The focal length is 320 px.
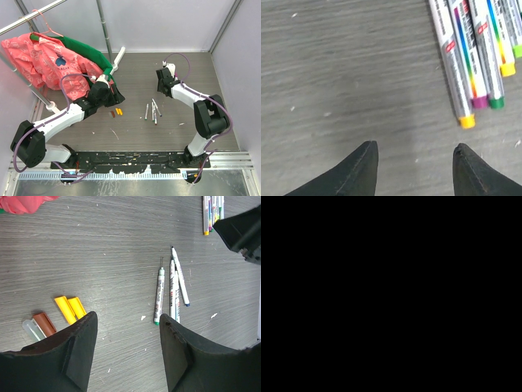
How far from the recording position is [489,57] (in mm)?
192

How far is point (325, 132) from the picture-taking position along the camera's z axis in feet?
0.68

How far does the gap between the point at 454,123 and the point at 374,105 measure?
0.173 ft

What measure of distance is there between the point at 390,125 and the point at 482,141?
0.06 m

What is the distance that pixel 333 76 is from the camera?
0.671ft

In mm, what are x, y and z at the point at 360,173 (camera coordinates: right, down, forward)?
(-10, 25, 104)

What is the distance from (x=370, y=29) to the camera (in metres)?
0.20

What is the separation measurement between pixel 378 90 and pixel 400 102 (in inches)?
0.60

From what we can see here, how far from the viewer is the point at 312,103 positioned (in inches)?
8.09

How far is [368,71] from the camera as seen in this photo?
204 millimetres

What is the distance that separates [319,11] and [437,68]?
0.08 meters

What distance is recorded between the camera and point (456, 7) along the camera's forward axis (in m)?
0.19

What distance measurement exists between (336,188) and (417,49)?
5.13 inches

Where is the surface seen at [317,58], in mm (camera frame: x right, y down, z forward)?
(-45, -24, 204)

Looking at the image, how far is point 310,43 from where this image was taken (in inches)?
8.02

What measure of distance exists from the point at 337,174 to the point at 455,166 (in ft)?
0.17

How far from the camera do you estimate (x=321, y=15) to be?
203 millimetres

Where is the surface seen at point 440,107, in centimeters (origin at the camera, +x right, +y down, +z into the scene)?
(3.2, 0.7, 20.5)
